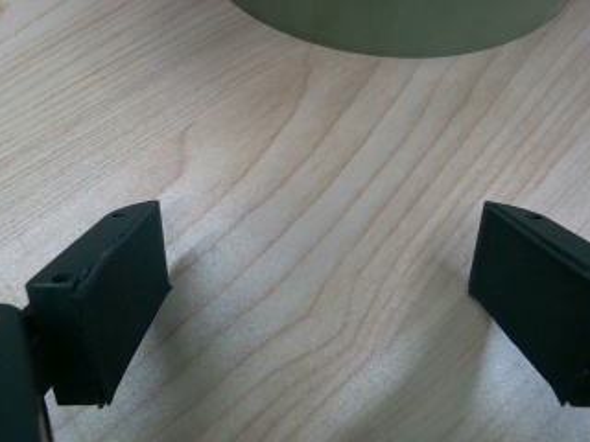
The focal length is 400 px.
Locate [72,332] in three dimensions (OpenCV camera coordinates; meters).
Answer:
(-0.034, 0.017, 0.060)

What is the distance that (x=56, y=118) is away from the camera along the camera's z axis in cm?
12.4

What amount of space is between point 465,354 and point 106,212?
10.0 cm

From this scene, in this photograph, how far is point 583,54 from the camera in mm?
140

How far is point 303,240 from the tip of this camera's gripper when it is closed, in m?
0.009

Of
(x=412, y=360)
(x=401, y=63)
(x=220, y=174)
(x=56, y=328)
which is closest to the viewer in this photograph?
(x=56, y=328)

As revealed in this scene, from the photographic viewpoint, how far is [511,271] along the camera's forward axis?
7.8 cm

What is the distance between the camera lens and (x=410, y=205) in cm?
11.2

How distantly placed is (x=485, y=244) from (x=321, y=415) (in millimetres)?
52

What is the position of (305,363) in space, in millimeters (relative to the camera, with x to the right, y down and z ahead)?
(2, 33, 93)

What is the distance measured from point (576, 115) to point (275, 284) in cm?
11.0

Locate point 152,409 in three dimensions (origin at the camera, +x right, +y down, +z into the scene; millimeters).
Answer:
(-32, 42, 88)

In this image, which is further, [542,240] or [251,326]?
[251,326]

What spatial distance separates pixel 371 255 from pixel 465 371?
0.035 metres

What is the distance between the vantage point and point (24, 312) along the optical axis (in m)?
0.062

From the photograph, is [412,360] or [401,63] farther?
[401,63]

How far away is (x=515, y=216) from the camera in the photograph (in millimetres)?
79

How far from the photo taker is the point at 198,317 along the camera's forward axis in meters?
0.097

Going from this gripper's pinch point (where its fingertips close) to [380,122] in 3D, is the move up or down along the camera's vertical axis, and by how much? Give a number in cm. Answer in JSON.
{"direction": "up", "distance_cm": 3.8}

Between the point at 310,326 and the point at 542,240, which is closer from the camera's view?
the point at 542,240

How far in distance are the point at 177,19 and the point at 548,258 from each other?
14.0cm

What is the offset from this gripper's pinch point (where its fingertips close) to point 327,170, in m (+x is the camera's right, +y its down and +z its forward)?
(0.002, -0.022, 0.003)

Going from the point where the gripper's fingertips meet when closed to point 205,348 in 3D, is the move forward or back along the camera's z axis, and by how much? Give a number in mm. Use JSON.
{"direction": "back", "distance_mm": 20}

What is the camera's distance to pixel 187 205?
0.111 m

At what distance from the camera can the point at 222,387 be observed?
0.090 meters

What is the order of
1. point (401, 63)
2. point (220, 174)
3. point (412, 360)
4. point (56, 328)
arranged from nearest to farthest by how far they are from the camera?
1. point (56, 328)
2. point (412, 360)
3. point (220, 174)
4. point (401, 63)

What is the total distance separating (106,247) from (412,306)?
2.79 inches
